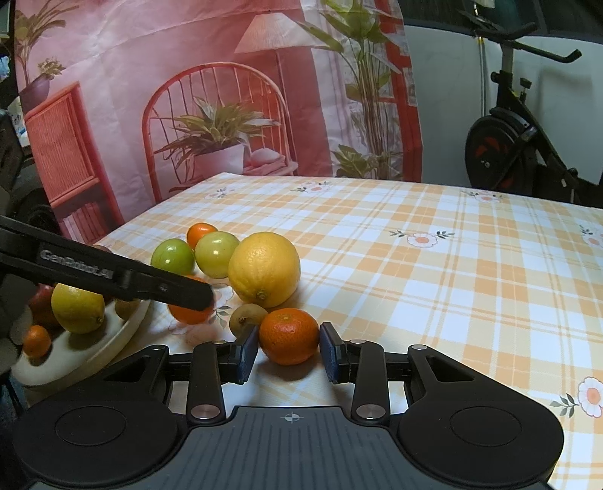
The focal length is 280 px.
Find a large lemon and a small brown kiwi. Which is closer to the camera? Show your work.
Large lemon: at (264, 269), depth ≈ 19.2 cm
Small brown kiwi: at (248, 313), depth ≈ 16.3 cm
Depths: 16.3 < 19.2
Closer: small brown kiwi
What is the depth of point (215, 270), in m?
0.25
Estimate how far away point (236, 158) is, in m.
0.73
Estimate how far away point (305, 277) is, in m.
0.25
